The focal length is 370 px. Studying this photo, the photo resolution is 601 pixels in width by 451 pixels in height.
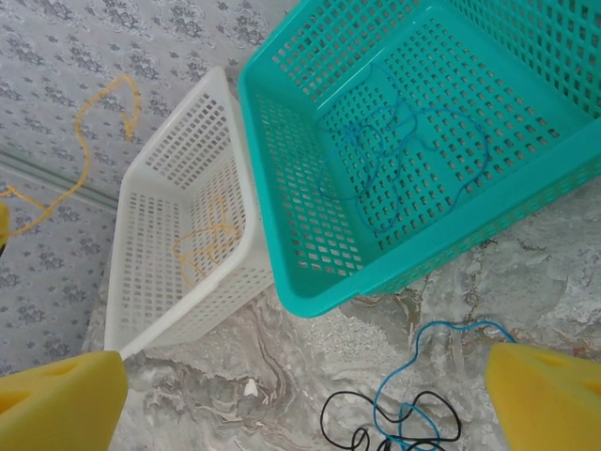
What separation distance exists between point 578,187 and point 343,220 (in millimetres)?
189

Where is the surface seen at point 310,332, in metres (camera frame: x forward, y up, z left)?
(0.366, -0.106, -0.009)

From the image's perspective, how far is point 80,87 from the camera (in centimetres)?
60.6

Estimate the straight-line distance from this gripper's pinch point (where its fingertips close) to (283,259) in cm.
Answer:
18.0

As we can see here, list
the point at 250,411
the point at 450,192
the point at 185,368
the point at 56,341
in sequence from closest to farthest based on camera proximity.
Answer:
1. the point at 450,192
2. the point at 250,411
3. the point at 185,368
4. the point at 56,341

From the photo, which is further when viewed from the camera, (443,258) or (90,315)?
(90,315)

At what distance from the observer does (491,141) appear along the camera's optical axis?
1.016 feet

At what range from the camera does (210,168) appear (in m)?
0.615

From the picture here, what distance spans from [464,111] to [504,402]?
31.0 cm

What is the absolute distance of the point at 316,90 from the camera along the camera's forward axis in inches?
18.54

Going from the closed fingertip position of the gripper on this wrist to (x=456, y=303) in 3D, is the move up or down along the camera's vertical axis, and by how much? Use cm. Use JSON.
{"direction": "down", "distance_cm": 2.5}

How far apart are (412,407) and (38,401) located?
26.7cm

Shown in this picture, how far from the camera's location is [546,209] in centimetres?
26.3

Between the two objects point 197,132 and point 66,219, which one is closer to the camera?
point 197,132

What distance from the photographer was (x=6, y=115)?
2.210 feet

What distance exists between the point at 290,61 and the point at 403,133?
17.4 cm

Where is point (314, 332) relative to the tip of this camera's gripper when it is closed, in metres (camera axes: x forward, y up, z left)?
(0.269, -0.070, -0.011)

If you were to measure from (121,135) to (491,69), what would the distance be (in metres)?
0.648

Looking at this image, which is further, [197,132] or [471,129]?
[197,132]

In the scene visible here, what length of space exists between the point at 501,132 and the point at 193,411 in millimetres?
443

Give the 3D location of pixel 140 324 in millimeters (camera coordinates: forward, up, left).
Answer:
(454, -123, 201)

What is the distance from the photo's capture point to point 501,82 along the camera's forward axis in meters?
0.323

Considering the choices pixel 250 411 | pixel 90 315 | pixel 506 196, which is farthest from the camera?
pixel 90 315

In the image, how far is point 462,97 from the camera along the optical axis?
1.123 feet

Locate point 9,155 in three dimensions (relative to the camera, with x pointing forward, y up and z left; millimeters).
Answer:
(761, 148, 613)

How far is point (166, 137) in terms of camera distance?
22.83 inches

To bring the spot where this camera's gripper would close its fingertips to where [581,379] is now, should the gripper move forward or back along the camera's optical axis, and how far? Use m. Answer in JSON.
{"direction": "back", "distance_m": 0.023}
